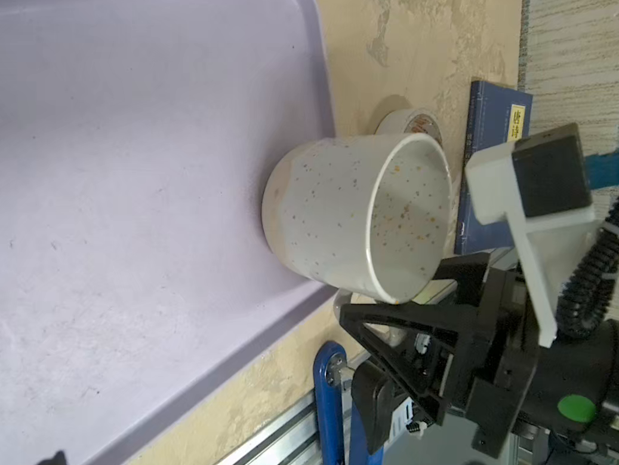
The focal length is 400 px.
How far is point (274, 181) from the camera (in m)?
0.256
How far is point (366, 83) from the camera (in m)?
0.333
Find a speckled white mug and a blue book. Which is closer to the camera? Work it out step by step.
Speckled white mug: at (358, 194), depth ≈ 20.3 cm
Blue book: at (497, 107), depth ≈ 47.3 cm
Comparison: 20.3 < 47.3
Closer to the camera: speckled white mug
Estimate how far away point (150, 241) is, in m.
0.227
